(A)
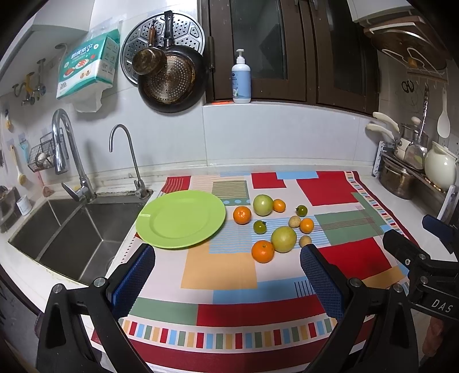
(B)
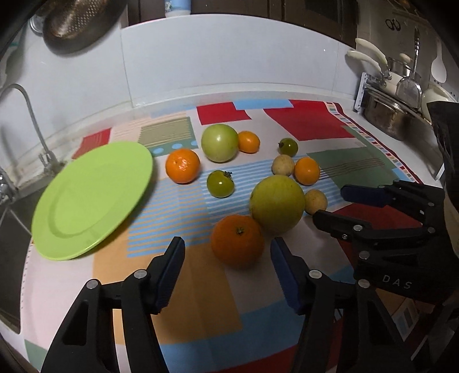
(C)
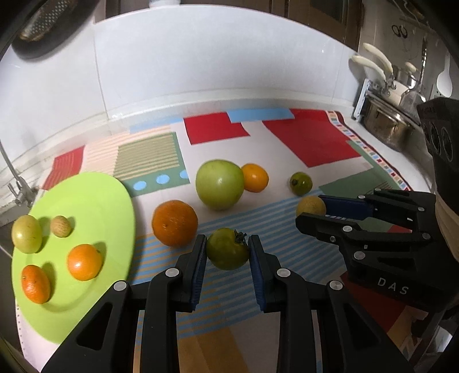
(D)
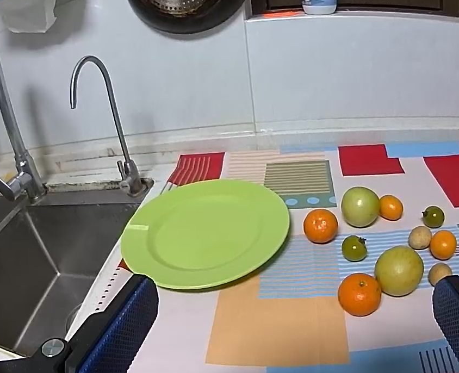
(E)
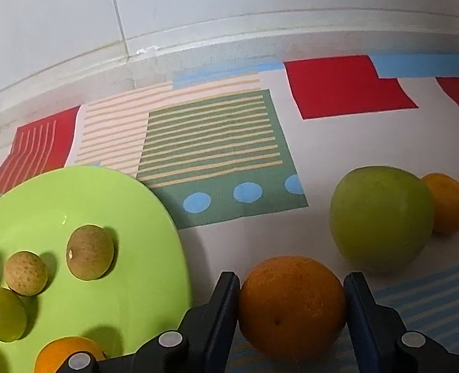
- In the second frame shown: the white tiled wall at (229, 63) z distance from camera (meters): 0.330
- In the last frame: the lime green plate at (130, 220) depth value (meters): 0.169
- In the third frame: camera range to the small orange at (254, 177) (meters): 0.191
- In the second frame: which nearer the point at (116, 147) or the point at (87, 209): point at (87, 209)
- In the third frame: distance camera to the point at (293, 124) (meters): 0.336
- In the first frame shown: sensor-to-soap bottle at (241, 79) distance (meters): 0.463
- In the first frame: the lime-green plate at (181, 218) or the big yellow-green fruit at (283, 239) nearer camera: big yellow-green fruit
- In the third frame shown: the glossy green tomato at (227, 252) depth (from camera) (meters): 0.105
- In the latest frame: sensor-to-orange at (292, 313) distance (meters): 0.098
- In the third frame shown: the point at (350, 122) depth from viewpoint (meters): 0.436
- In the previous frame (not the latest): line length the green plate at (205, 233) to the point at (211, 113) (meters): 0.263
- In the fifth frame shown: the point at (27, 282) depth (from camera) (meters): 0.146
